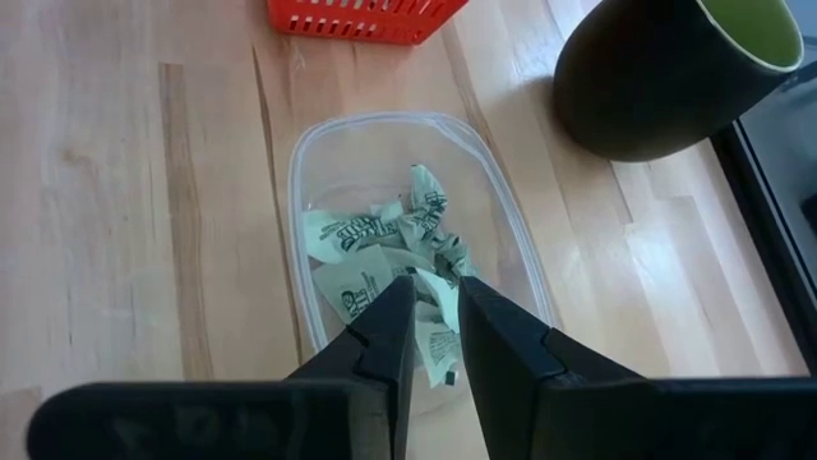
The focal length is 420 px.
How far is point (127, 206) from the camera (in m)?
0.171
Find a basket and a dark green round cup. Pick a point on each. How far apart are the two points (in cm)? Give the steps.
Basket: at (387, 21), depth ≈ 22.2 cm
Dark green round cup: at (670, 64), depth ≈ 20.4 cm
Difference in the image plane ≈ 14.4 cm
Depth difference = 22.2 - 20.4 = 1.8 cm
Straight-line distance = sqrt(difference in the image plane^2 + depth difference^2) = sqrt(14.4^2 + 1.8^2) = 14.5 cm
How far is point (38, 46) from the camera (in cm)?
17.6
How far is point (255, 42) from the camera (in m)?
0.216
